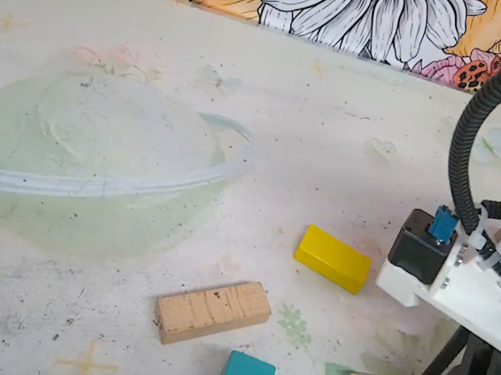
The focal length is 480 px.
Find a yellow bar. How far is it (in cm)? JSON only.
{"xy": [332, 257], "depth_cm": 40.1}
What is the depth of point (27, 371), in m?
0.274
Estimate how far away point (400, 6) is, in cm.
67.0
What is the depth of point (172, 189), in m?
0.397
